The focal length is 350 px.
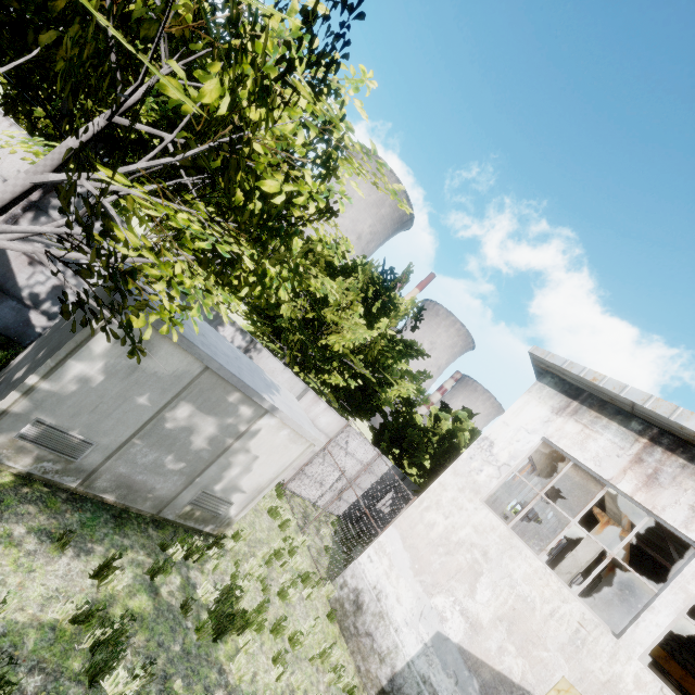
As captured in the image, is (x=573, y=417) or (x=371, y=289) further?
(x=371, y=289)

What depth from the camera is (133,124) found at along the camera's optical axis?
3043 mm

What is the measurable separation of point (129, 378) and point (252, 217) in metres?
4.08

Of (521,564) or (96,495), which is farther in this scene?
(521,564)

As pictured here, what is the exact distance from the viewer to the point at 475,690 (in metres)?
7.74

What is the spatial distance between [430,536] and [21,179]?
1136 cm

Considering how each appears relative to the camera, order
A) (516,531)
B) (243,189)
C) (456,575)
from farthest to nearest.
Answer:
(516,531), (456,575), (243,189)

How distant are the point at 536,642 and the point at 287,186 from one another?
10.3 metres

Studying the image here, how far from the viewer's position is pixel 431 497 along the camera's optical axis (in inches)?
422

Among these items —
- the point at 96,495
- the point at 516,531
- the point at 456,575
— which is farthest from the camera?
the point at 516,531

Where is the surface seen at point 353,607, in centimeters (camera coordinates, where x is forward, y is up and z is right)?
(999, -748, 17)

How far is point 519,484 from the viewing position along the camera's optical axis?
13891 millimetres

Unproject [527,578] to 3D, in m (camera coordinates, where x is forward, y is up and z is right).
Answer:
(8.42, -5.59, 4.36)

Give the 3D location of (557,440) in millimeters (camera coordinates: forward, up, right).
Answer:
(9883, -2641, 5976)

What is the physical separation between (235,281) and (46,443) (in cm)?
457

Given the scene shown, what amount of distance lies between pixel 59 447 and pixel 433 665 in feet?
31.0

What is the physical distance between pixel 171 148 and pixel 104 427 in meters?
4.73

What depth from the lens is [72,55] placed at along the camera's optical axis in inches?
93.0

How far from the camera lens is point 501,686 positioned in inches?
298

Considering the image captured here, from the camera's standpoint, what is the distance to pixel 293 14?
2.80 m

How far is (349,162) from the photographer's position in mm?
3168

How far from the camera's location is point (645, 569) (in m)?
20.2
